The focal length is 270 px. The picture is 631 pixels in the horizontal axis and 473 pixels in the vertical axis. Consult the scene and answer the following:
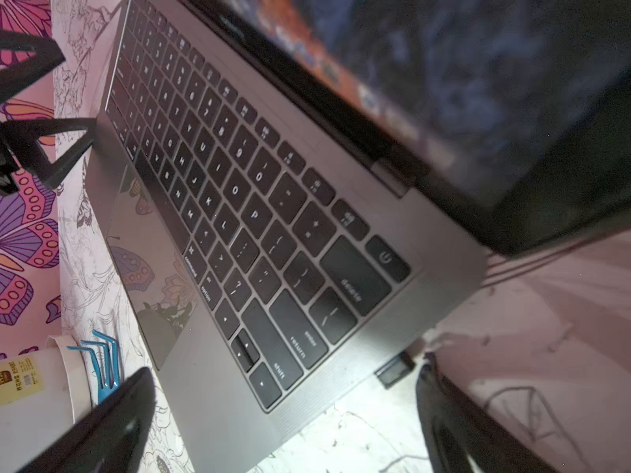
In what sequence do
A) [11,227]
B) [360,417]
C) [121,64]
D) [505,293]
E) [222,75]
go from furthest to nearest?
[11,227]
[121,64]
[222,75]
[360,417]
[505,293]

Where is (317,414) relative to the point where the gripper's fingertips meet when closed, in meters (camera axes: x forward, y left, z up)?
(0.023, -0.011, -0.023)

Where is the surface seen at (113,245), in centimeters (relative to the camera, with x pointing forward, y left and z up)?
(23.4, 19.5, -0.8)

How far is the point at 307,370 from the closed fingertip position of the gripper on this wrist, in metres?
0.026

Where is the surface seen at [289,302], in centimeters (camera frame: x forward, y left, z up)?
(12.2, 1.3, -2.9)

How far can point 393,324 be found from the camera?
0.098 m

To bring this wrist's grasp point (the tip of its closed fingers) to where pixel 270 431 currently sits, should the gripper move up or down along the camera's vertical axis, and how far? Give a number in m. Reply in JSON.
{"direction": "down", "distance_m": 0.044}

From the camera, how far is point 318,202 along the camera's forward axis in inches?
4.41

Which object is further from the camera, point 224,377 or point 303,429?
point 224,377

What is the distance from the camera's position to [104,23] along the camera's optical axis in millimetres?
241

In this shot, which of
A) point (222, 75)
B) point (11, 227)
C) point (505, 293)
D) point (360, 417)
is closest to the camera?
point (505, 293)

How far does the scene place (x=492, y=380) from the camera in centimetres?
9.2

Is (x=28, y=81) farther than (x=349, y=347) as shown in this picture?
Yes

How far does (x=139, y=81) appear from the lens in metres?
0.190

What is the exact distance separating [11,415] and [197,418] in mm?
291

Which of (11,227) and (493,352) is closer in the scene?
(493,352)

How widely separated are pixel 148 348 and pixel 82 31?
1.140 feet

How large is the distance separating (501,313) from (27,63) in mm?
284

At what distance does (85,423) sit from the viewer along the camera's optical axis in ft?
0.208

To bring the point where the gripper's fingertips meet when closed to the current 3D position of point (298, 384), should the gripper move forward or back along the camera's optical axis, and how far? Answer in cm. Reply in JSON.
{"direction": "forward", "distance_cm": 2.8}

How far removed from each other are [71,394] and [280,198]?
390 millimetres

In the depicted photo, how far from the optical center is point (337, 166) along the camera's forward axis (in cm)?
10.6

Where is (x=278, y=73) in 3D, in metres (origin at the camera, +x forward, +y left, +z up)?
(0.120, 0.018, 0.070)

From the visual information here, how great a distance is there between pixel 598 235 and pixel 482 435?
0.056 metres

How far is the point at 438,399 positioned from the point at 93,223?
1.187ft

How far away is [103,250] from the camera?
269 millimetres

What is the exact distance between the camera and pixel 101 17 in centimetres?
24.5
